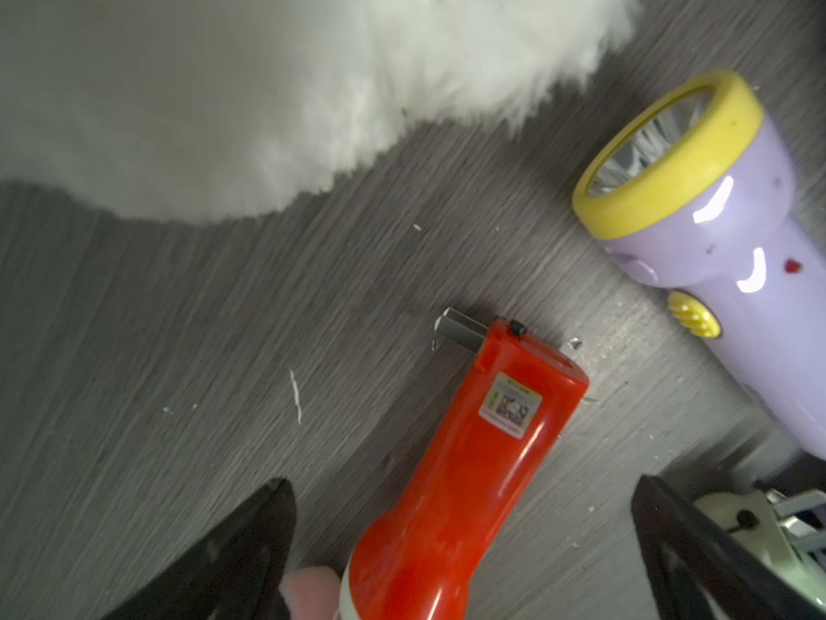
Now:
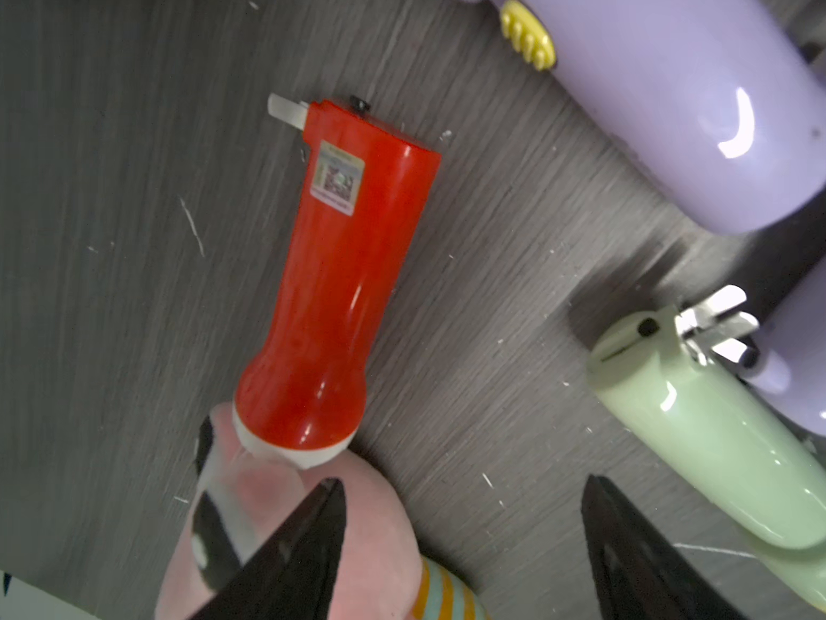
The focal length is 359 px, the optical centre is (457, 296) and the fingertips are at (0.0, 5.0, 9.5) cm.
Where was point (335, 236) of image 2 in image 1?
[497, 454]
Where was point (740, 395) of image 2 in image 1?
out of view
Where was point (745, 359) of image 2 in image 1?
out of view
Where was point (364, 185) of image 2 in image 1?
[537, 415]
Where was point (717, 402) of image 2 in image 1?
[817, 597]
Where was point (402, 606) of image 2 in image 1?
out of view
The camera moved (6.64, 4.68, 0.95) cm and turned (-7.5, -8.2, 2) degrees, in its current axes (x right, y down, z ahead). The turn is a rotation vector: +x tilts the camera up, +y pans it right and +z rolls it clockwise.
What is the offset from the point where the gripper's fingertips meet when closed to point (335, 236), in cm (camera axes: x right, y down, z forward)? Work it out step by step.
Match in image 1: (497, 454)
Lens distortion: small
Corrected for the turn = (497, 454) rotated by (7.5, 8.2, -2) degrees = (552, 402)
Shift in x = 552 - 335 = 217 px
Pixels from centre = 552 - 457 = 95 px
Depth = (focal length * move right - pixels from centre * move ahead) / shift = (359 * 6.64 - 95 * 0.95) / 217 = (2383.76 - 90.25) / 217 = 2293.51 / 217 = 10.6 cm
Right of the camera = (x - centre x) * depth / focal length = (335 - 457) * 10.6 / 359 = -3.6 cm
Down from the camera = (y - centre y) * depth / focal length = (236 - 296) * 10.6 / 359 = -1.8 cm
From the fingertips = (right, down, depth) - fingertips = (-3.6, -1.8, 10.6) - (0.0, 5.0, 9.5) = (-3.6, -6.8, 1.1) cm
Between the fingers? no
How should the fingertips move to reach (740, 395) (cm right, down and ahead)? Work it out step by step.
Match in image 1: out of view, so can't triangulate
Estimated depth ≈ 10.9 cm
Right of the camera ≈ 8.6 cm
Down from the camera ≈ 2.8 cm
From the fingertips = (right, down, depth) - fingertips = (8.6, 2.8, 10.9) - (0.0, 5.0, 9.5) = (8.6, -2.2, 1.4) cm
Between the fingers? no
